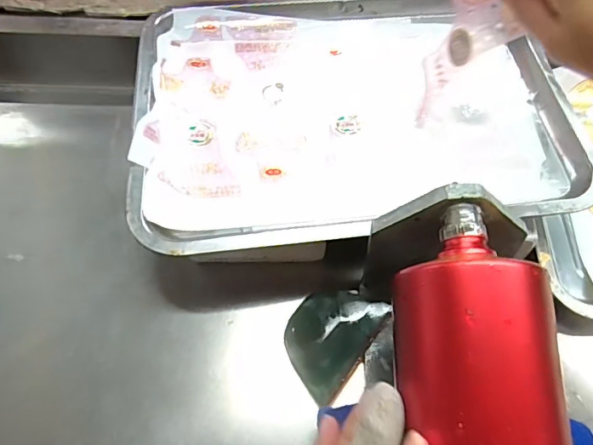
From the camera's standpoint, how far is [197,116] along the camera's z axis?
0.40 meters

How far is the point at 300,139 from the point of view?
0.40m

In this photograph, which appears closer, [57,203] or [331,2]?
[331,2]

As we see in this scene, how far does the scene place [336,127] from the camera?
401mm

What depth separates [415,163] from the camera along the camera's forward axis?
1.223 ft

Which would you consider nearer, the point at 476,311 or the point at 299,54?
the point at 476,311

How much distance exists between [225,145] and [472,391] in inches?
10.14

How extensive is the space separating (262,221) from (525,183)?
20.4 centimetres

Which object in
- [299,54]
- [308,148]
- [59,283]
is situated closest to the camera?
[308,148]

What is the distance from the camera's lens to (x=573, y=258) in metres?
0.38

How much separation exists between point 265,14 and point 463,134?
8.60 inches

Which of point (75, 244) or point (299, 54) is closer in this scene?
point (299, 54)

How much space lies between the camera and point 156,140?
14.72 inches

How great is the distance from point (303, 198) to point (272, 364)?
12.2 centimetres

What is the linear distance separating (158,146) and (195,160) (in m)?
0.03

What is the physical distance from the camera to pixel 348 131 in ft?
1.30

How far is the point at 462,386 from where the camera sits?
0.22 metres

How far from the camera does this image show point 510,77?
423mm

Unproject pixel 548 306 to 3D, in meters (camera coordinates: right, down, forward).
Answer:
(0.125, 0.042, 0.232)

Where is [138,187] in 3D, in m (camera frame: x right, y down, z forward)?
(-0.108, -0.025, 0.351)

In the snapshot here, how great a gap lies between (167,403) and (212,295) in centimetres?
8.3

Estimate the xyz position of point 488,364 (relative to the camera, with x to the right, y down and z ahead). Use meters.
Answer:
(0.091, 0.067, 0.224)

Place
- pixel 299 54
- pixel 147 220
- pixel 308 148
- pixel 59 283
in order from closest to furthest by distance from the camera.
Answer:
pixel 147 220
pixel 308 148
pixel 299 54
pixel 59 283
